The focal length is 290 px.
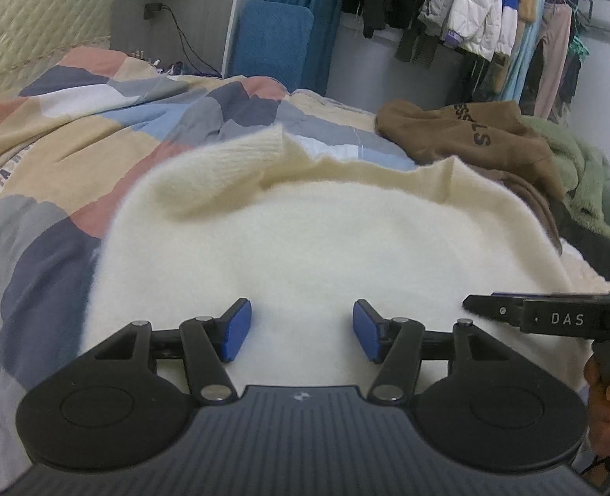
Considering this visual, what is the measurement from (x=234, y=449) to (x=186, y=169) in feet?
0.67

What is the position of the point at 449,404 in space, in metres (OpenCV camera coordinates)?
(0.032, 0.035, 0.053)

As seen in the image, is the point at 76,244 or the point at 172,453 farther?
the point at 76,244

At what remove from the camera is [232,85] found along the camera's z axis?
0.62 meters

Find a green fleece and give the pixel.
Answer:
[577,169]

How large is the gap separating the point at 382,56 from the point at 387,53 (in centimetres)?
4.5

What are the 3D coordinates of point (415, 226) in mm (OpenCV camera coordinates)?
(108, -21, 270)

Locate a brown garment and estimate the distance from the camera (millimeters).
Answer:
(467, 137), 507 millimeters

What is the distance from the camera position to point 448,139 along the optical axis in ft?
1.69

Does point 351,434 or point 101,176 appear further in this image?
point 101,176

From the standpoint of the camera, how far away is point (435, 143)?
1.715ft

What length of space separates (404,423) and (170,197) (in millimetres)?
207

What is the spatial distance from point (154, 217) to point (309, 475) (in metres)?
0.19

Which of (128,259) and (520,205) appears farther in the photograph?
(520,205)

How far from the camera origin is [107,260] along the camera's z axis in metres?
0.14

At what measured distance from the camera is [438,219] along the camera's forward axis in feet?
0.99

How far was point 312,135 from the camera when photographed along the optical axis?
22.59 inches

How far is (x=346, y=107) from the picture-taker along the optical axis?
2.645 ft

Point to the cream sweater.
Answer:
[304,235]

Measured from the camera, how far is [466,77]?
1326mm
